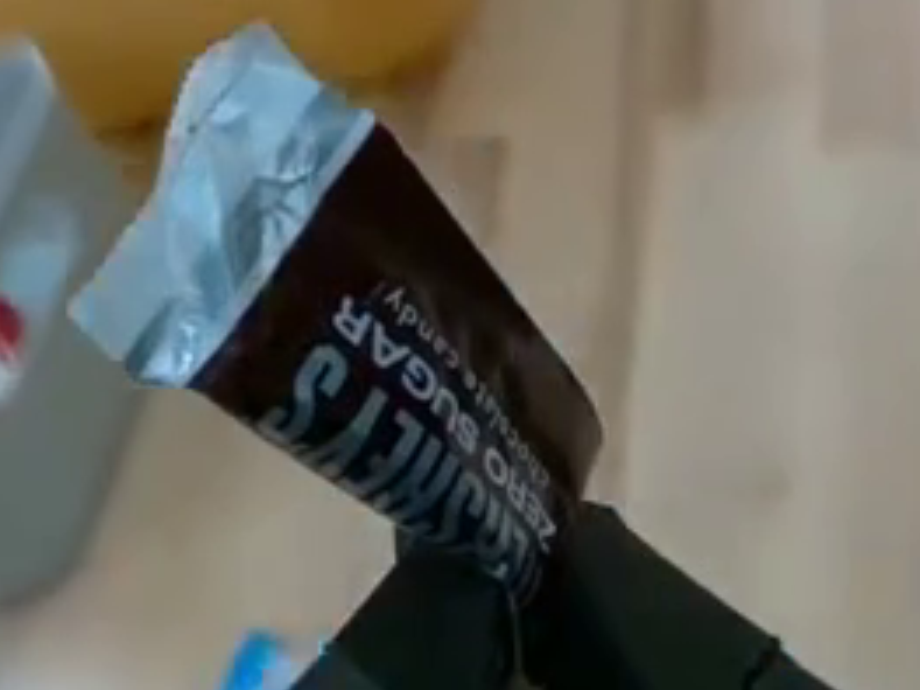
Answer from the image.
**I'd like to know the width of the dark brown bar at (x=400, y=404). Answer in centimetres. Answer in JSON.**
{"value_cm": 2.3}

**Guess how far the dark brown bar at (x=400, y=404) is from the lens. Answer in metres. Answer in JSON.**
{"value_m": 0.084}

